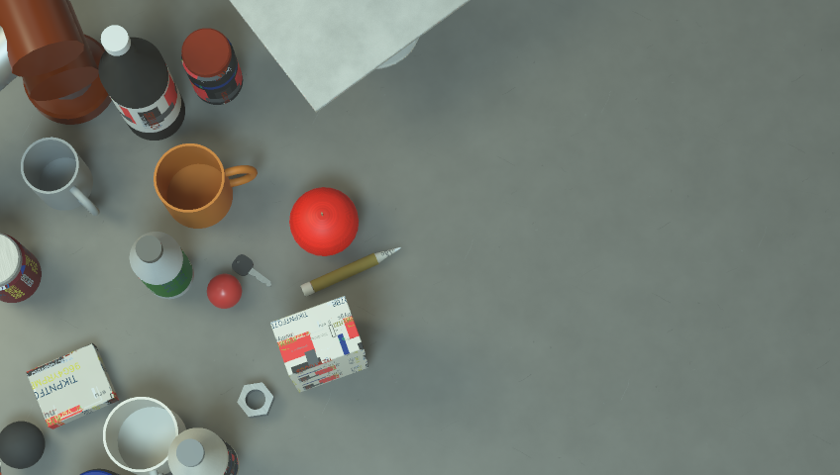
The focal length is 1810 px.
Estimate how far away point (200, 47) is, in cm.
214.7
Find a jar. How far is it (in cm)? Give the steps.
Position in the image: (212, 66)
Edge pixels: (188, 74), (236, 57)
Size in the image = √((236 − 188)² + (74 − 57)²) = 51 px
True size ≈ 6.1 cm
Depth = focal length × true size / size in the image = 1810 × 6.1 / 51 = 216.5 cm
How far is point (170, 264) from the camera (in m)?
2.093
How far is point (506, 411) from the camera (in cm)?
219.1
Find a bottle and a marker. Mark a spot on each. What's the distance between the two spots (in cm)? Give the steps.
Bottle: at (140, 85), depth ≈ 206.0 cm
Marker: at (346, 271), depth ≈ 221.0 cm
Difference in the image plane ≈ 31.4 cm
Depth difference = 221.0 − 206.0 = 15.0 cm
Distance = √(difference in the image plane² + depth difference²) = √(31.4² + 15.0²) = 34.8 cm
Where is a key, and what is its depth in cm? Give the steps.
Position in the image: (248, 268)
Edge pixels: (234, 259), (269, 285)
Size in the image = √((269 − 234)² + (285 − 259)²) = 44 px
True size ≈ 5.4 cm
Depth = focal length × true size / size in the image = 1810 × 5.4 / 44 = 222.1 cm
